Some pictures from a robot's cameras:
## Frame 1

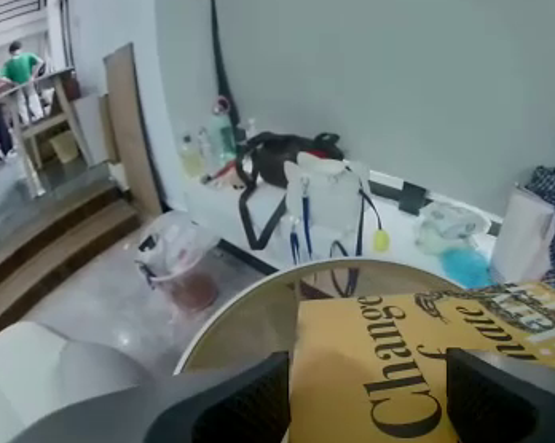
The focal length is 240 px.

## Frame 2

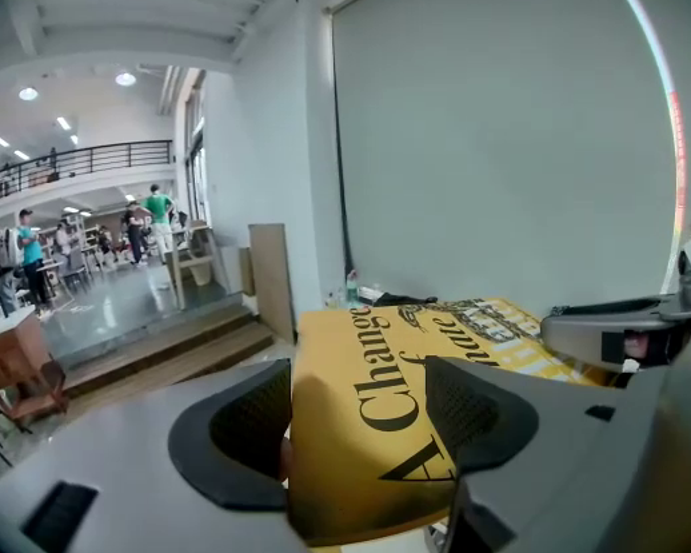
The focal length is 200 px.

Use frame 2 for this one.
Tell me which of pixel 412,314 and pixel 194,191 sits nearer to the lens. The nearer one is pixel 412,314.
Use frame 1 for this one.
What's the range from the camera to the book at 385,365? I'd estimate 3.5 inches.
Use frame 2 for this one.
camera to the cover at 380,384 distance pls Somewhere near 4.0 inches.
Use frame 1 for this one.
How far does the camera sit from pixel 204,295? I'd estimate 40.5 inches.
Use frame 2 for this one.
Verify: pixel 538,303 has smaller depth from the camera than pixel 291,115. yes
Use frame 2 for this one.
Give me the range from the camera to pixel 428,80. 26.4 inches.
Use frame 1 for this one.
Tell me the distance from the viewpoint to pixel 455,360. Looks like 2.4 inches.
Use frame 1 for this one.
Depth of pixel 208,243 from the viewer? Its depth is about 35.9 inches.
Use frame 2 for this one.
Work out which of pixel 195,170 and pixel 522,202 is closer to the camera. Pixel 522,202 is in front.
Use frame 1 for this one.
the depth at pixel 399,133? 23.1 inches or so.
